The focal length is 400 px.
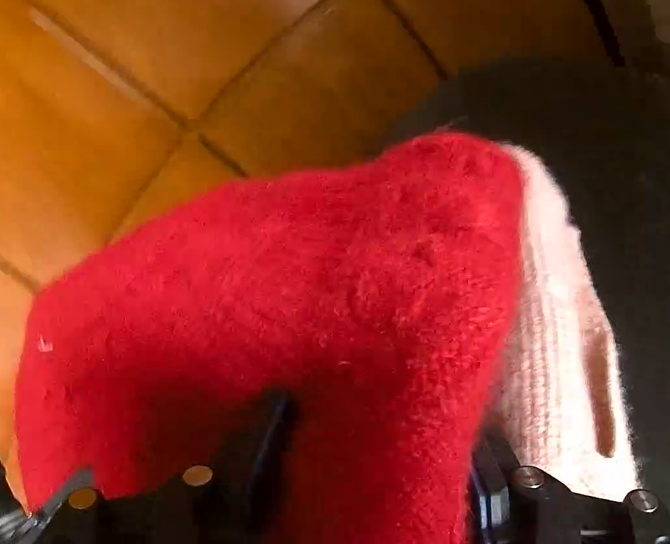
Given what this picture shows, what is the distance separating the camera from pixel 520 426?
0.319 ft

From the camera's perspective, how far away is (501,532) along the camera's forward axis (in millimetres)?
62

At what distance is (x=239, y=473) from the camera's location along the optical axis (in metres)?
0.078

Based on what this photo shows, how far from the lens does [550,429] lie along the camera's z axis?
0.094m

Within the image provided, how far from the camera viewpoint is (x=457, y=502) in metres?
0.075

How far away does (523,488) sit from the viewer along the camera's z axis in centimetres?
6.6
